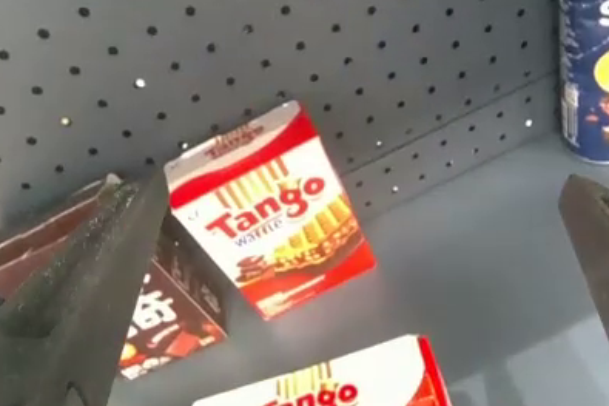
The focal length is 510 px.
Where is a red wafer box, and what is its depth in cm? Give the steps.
Pixel: (259, 203)
Edge pixels: (202, 247), (340, 181)
Span in the image = √((340 - 202)² + (247 - 181)²) = 153 px
Actual span ≈ 9.8 cm
Distance from the camera = focal length × actual span / span in the image = 510 × 9.8 / 153 = 32.7 cm
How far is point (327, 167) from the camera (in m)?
0.319
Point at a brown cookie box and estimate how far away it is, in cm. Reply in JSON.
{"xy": [178, 318], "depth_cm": 36.8}
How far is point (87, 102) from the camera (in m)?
0.305
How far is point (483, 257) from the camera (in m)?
0.369
